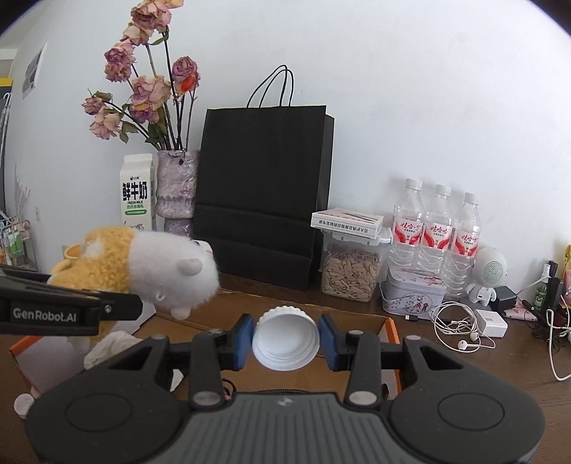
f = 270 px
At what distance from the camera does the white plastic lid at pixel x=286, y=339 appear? 0.139 metres
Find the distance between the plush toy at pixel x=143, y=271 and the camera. 0.162 metres
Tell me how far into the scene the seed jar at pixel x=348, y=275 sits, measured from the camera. 0.444 metres
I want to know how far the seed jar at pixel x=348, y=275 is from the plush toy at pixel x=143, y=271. 0.348 metres
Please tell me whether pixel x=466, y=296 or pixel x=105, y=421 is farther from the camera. pixel x=466, y=296
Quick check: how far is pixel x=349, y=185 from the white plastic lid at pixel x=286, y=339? 0.439 metres
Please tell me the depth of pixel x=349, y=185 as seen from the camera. 0.514 metres
